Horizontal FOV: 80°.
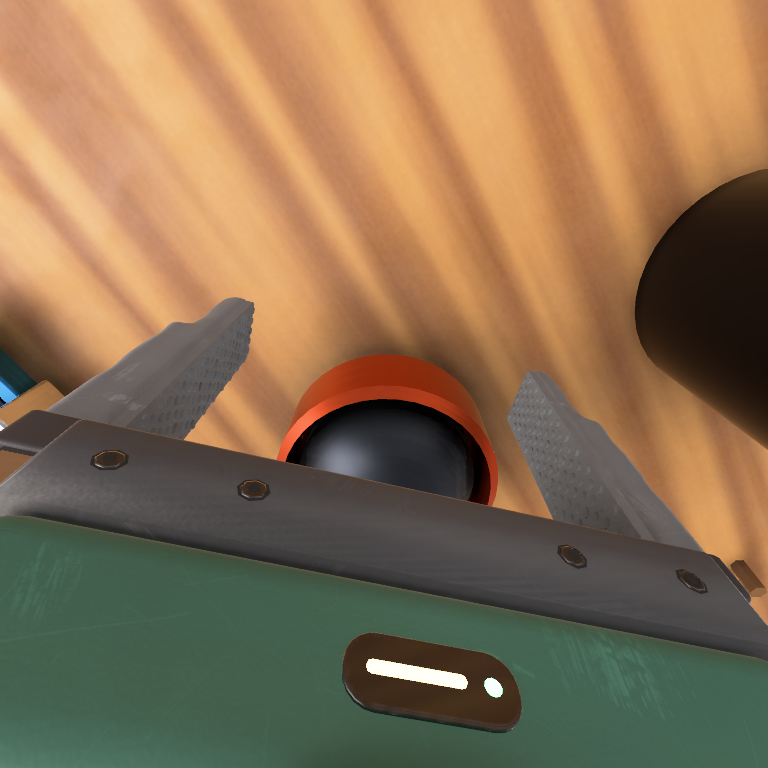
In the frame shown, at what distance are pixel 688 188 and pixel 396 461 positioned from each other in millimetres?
178

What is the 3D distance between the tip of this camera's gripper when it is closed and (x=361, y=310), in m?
0.06

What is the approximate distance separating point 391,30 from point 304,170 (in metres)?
0.06

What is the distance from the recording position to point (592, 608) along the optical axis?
6.3 cm

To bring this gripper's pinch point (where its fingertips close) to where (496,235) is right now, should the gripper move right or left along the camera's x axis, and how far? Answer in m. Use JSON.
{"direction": "right", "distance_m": 0.051}

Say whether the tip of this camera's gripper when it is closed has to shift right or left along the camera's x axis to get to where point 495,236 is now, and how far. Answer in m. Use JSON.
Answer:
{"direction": "right", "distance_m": 0.051}

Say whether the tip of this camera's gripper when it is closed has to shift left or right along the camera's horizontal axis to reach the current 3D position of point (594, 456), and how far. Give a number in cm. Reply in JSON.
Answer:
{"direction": "right", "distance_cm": 5.9}

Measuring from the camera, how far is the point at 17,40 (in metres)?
0.18

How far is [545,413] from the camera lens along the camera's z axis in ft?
0.53

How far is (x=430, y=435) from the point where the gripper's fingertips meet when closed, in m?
0.04

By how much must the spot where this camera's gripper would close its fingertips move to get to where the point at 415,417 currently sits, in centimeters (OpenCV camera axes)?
(1.2, 2.2, 0.4)

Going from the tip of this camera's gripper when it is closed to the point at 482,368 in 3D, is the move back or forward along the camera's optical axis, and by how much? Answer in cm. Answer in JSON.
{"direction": "forward", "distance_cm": 5.7}

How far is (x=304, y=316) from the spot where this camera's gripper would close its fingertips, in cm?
6.8

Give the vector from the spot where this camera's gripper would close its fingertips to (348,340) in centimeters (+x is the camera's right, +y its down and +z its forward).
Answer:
(-2.0, -1.4, 5.2)

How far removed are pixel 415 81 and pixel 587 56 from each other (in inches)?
2.74

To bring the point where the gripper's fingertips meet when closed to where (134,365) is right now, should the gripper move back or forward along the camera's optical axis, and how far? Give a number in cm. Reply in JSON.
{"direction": "back", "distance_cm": 7.4}

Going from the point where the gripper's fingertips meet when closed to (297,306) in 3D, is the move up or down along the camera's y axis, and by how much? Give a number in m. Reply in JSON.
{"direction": "up", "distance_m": 0.031}

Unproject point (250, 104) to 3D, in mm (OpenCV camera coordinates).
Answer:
(-56, -118, 193)

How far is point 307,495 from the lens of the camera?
69mm

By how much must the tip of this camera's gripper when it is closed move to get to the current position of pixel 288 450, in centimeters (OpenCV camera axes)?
(-4.2, 3.7, 0.8)
